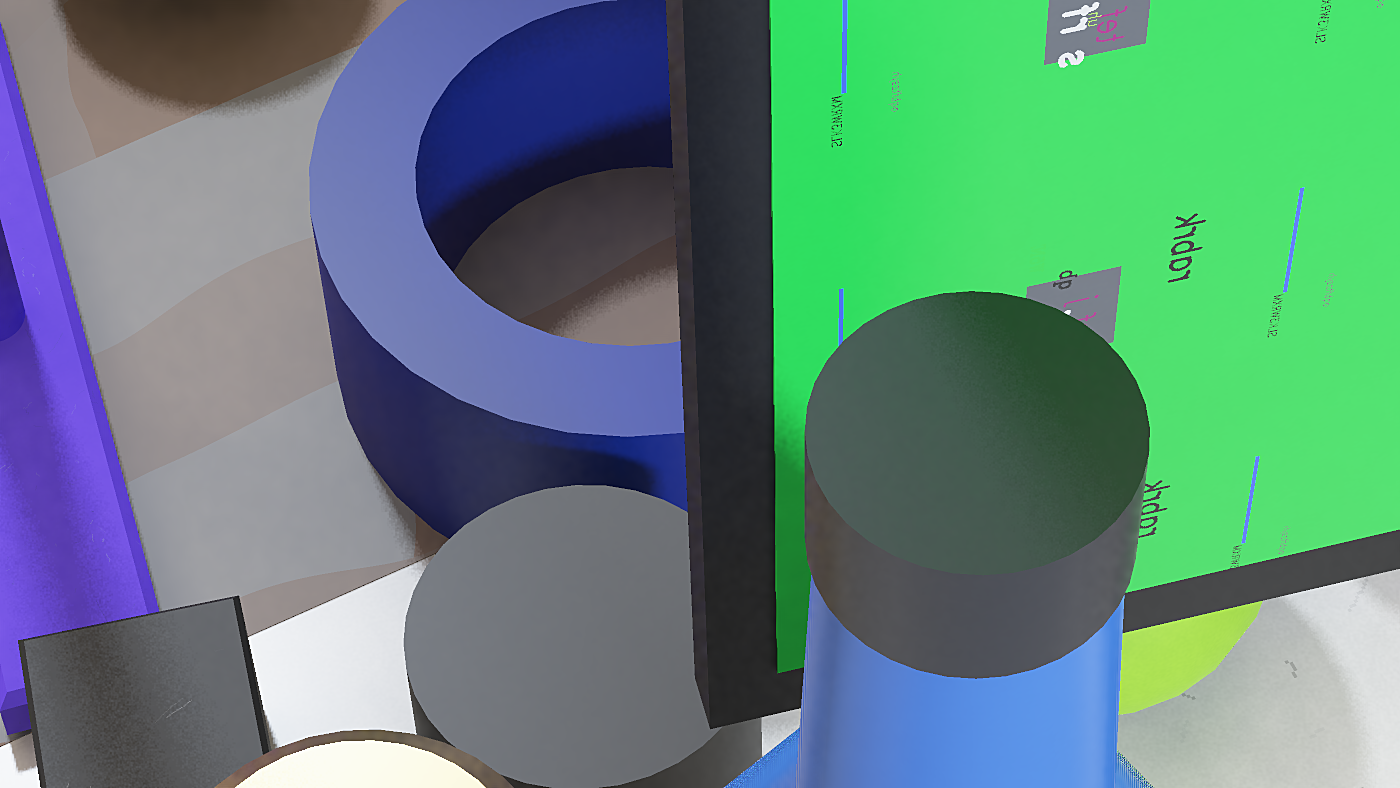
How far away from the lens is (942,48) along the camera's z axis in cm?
41.6

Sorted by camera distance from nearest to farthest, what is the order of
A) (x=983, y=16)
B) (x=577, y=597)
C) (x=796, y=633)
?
(x=983, y=16)
(x=796, y=633)
(x=577, y=597)

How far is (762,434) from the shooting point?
46.7cm

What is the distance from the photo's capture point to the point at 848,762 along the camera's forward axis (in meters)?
0.374

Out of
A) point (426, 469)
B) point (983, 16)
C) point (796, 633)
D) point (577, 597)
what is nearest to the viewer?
point (983, 16)

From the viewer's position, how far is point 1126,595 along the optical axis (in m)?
0.518

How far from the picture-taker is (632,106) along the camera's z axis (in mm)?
733

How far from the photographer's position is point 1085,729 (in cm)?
36.9

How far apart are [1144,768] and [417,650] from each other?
0.129 metres

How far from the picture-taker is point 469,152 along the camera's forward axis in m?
0.718

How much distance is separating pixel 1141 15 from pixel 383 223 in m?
0.279

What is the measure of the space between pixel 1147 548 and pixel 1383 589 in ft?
0.632

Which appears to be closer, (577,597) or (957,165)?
(957,165)

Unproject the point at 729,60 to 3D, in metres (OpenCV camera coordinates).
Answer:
(0.003, -0.034, 0.410)

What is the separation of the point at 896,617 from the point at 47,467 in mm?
373

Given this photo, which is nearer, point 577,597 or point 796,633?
point 796,633

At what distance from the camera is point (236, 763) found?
634mm

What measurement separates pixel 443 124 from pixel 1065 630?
36.8 centimetres

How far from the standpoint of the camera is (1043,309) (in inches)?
13.94

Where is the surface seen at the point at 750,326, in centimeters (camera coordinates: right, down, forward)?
(0.6, -0.8, 44.9)

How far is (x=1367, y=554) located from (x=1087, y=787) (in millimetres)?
156

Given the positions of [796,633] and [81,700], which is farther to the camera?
[81,700]

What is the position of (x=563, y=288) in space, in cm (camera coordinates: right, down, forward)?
(-2.5, -1.9, 73.2)
